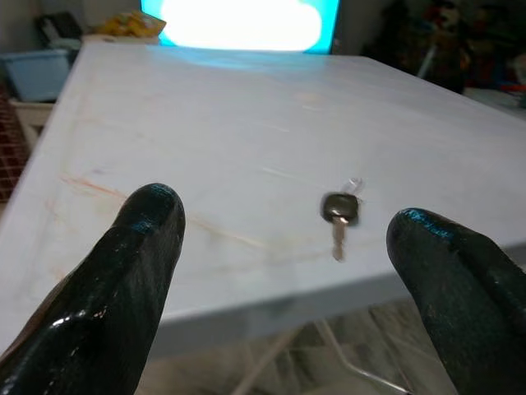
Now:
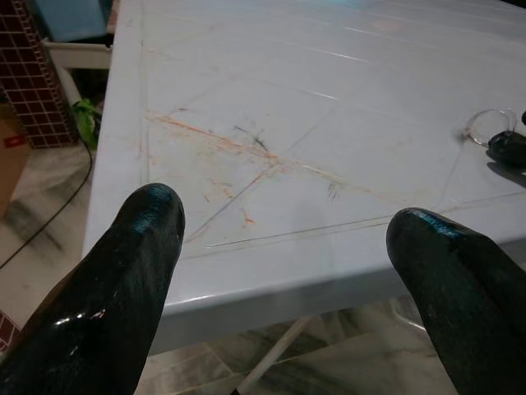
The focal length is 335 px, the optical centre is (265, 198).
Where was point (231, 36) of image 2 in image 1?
[164, 105]
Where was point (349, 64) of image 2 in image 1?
[264, 130]
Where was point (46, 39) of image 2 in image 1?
[14, 99]
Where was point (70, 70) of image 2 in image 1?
[36, 127]
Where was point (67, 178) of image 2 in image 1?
hidden
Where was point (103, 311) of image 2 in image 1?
on the gripper
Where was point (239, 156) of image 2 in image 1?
hidden
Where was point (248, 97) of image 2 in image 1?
[162, 160]
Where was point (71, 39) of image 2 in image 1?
[41, 99]
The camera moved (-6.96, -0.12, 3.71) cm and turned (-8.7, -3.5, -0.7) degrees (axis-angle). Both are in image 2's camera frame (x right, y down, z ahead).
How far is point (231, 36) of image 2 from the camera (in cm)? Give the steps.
Match in image 1: (164, 105)
Lens distortion: small
Without the rotation = (164, 105) rotated by (8.7, 3.5, 0.7) degrees = (182, 48)
Parallax in x = 182 - 231 = -49 px
Pixels from centre = 182 - 265 = -83 px
Depth = (focal length · move right - pixels from centre · move ahead) / parallax = (335 · (-6.96) - (-83) · 3.71) / (-49) = (-2331.6 - (-307.93)) / (-49) = -2023.67 / (-49) = 41.3 cm
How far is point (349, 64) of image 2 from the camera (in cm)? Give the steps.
Match in image 1: (264, 130)
Lens distortion: small
Without the rotation = (264, 130) rotated by (8.7, 3.5, 0.7) degrees = (286, 75)
Parallax in x = 286 - 349 = -63 px
Pixels from centre = 286 - 265 = 21 px
Depth = (focal length · move right - pixels from centre · move ahead) / parallax = (335 · (-6.96) - 21 · 3.71) / (-63) = (-2331.6 - 77.91) / (-63) = -2409.51 / (-63) = 38.2 cm
